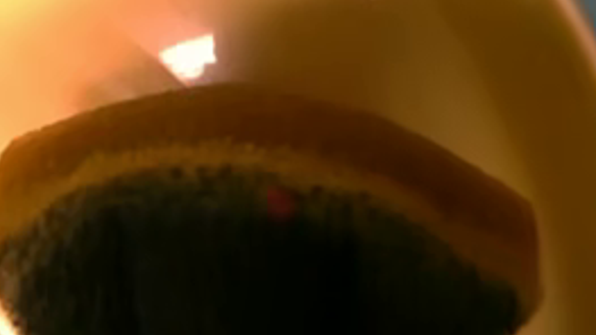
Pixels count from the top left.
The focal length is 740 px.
<question>Find the distance between the sponge seen at (254, 295) and the camera. (in centimetres) Use a full sentence. (Use "None" if it's out of view.)</question>
<answer>Measured from the camera, the sponge seen at (254, 295) is 6.5 centimetres away.</answer>
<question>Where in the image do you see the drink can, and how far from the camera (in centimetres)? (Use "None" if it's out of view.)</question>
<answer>None</answer>
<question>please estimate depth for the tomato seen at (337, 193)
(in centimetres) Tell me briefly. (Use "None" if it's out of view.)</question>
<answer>None</answer>
